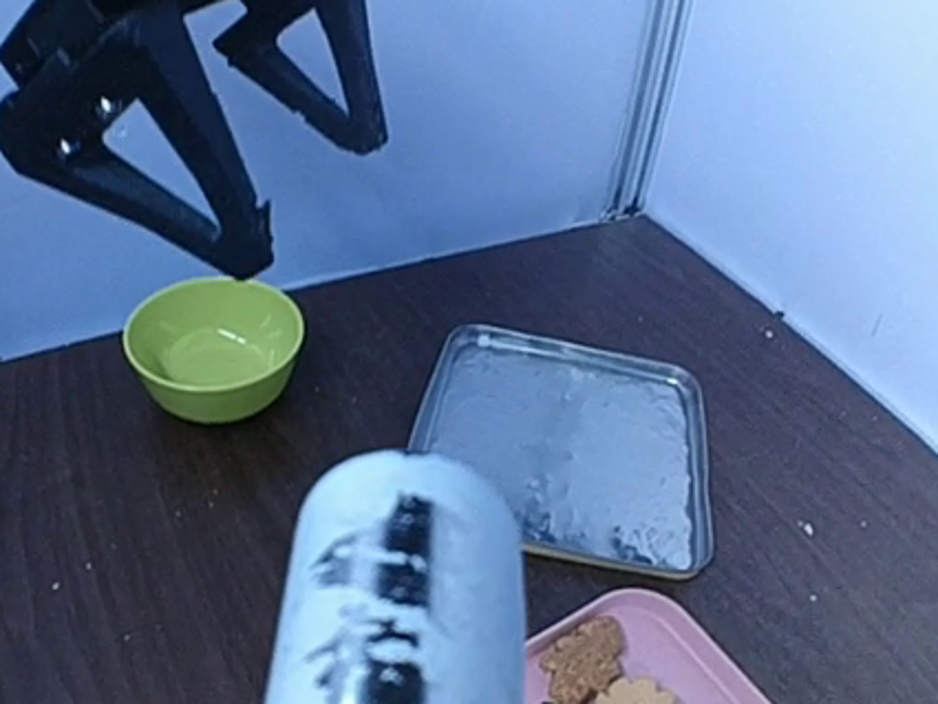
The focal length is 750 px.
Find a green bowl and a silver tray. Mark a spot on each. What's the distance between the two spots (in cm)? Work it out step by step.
Green bowl: pixel (212, 347), depth ~ 49.6 cm
Silver tray: pixel (590, 435), depth ~ 47.5 cm
Difference across the image ~ 25.6 cm
Depth difference = 49.6 - 47.5 = 2.1 cm
Total distance = sqrt(difference across the image**2 + depth difference**2) = sqrt(25.6**2 + 2.1**2) = 25.7 cm
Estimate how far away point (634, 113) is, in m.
0.72
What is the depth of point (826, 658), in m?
0.35
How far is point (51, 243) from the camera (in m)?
0.53
